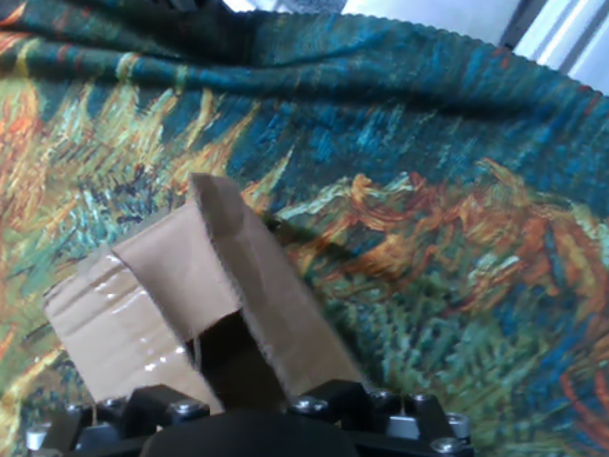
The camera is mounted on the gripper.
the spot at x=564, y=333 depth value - 428 millimetres
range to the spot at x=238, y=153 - 442 millimetres
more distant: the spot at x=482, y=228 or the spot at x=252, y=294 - The spot at x=482, y=228
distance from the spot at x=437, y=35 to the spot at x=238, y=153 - 154 millimetres
